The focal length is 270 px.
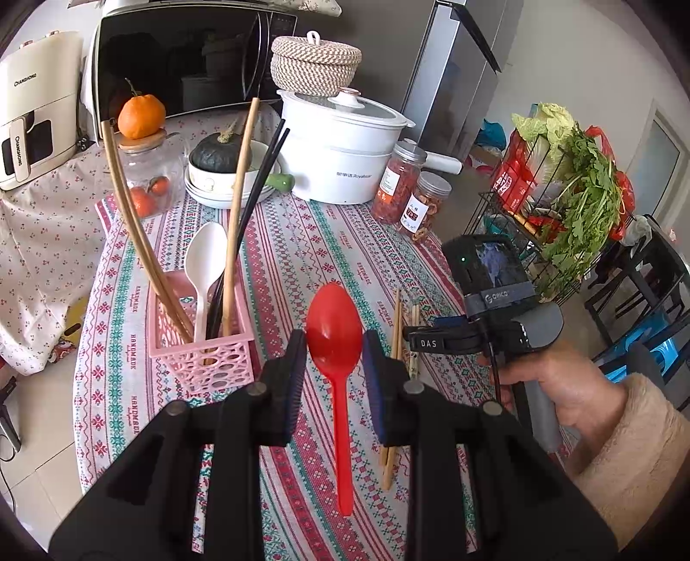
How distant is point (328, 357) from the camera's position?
11.5 cm

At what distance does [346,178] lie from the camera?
0.419m

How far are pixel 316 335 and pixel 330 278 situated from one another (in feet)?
0.779

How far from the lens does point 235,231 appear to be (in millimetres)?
172

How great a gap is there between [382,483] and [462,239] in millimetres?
232

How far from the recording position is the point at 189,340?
0.199 m

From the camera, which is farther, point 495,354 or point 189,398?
point 189,398

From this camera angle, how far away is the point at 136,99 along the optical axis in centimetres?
24.4

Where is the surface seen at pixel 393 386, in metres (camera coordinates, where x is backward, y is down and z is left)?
(-0.078, 0.037, -0.019)

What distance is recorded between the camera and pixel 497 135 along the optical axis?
1937mm

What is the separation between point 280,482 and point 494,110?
2985 millimetres

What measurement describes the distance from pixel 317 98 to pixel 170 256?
0.350 m

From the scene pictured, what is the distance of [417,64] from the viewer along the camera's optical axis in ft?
1.540

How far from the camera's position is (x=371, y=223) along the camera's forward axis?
0.465 m

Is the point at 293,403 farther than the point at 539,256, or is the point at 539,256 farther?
the point at 539,256

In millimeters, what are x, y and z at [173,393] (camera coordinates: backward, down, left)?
(-203, 118, 155)

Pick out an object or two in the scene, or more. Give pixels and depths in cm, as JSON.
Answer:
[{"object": "dark green pumpkin", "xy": [220, 151], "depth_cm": 34.5}, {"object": "bright red plastic spoon", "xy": [335, 341], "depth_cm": 11.7}, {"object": "pink perforated plastic basket", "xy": [203, 350], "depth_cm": 16.4}, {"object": "white plastic spoon", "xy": [205, 259], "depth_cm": 18.6}, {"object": "white electric pot", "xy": [345, 160], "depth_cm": 39.2}]

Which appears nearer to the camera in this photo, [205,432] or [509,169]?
[205,432]
